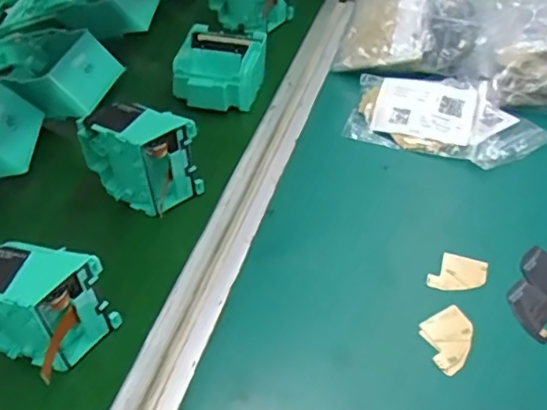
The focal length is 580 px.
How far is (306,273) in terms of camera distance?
392mm

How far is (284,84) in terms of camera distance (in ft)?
1.762

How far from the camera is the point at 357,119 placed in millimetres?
492

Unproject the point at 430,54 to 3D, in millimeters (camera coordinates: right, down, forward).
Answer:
(139, -134, 512)

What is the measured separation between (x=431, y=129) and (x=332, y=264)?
0.506ft

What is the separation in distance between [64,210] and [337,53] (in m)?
0.279

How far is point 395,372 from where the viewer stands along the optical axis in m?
0.342

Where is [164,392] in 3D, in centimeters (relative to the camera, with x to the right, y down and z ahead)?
(-6.4, 10.9, 33.6)

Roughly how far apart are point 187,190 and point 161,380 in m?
0.150

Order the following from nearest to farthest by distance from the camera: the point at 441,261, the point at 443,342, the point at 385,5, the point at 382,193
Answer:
1. the point at 443,342
2. the point at 441,261
3. the point at 382,193
4. the point at 385,5

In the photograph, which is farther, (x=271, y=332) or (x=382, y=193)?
(x=382, y=193)

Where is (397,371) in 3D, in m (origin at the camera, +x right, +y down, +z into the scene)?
(0.074, 0.099, 0.343)

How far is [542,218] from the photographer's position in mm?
437

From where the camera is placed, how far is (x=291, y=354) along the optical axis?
1.147 feet

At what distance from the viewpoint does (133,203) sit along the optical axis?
0.439 meters

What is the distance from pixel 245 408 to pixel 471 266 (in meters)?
0.180

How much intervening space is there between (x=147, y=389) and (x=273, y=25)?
1.349 feet

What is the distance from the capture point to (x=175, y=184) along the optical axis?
0.430 meters

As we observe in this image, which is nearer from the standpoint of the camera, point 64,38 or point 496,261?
point 496,261

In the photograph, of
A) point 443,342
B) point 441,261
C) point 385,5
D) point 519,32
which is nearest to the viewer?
point 443,342

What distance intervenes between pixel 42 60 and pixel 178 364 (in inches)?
13.19

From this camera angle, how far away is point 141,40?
57.3 centimetres
